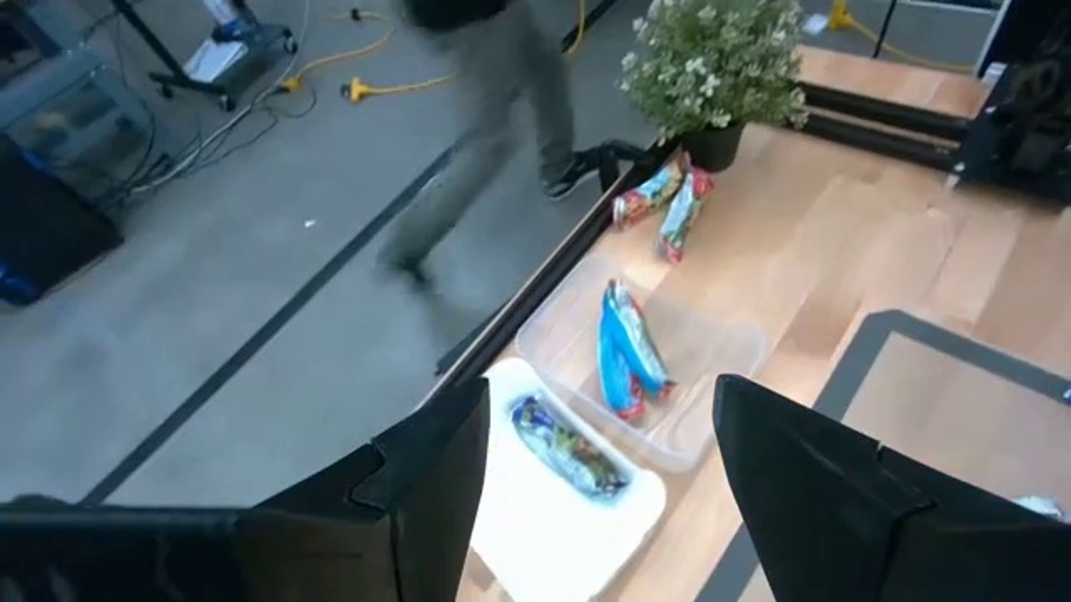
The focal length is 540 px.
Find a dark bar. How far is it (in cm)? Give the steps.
Location: (569, 450)
Edge pixels: (514, 407), (616, 494)
Apparent size = √((616 − 514)² + (494 − 407)²) = 134 px
Real size ≈ 12.6 cm
Depth = focal length × real size ÷ apparent size = 540 × 12.6 ÷ 134 = 50.8 cm
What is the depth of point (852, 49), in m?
2.08
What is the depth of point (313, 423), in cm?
163.8
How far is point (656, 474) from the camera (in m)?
0.50
